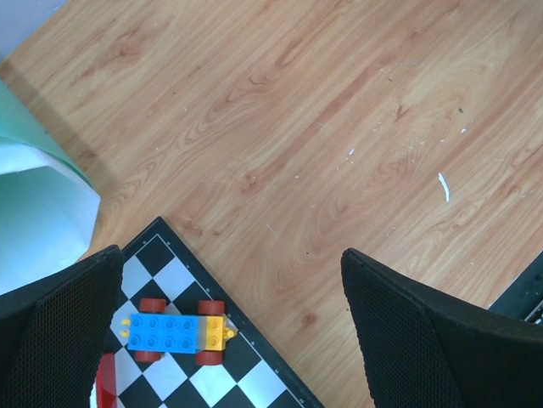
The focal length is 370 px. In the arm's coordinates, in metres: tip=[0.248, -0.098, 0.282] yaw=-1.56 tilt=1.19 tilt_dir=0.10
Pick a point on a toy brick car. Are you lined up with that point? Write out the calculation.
Toy brick car: at (159, 333)
Where the gripper would land, going straight down: (280, 298)
Offset right in the picture ≈ -0.101 m
Offset up in the picture ≈ -0.038 m
Picture right, in the arm's axes = (cos(yaw), sin(yaw)) = (cos(-1.56), sin(-1.56)) = (0.011, -1.000)
Picture up, in the arm's axes = (-sin(yaw), cos(yaw)) = (1.000, 0.011)
Move = offset right * picture right + offset up * picture up = -0.101 * (0.011, -1.000) + (-0.038) * (1.000, 0.011) = (-0.039, 0.101) m
Target = tip + move = (0.248, -0.098) + (-0.039, 0.101) = (0.209, 0.003) m
Length of the move = sqrt((-0.039)^2 + 0.101^2) = 0.108 m
Lined up (within 0.02 m)? 0.108 >= 0.02, so no
